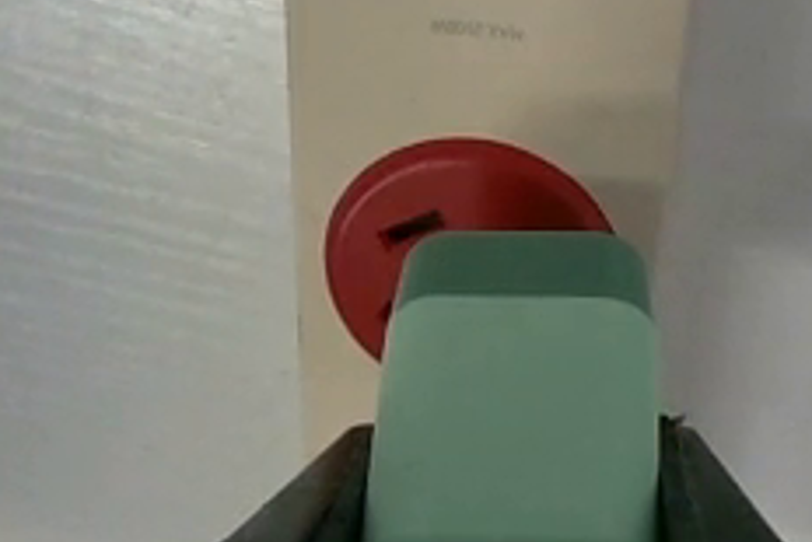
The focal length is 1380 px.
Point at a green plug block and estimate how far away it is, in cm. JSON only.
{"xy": [516, 445], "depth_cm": 12.3}
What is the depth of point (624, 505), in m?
0.119
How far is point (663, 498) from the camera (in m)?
0.120
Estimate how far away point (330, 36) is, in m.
0.156
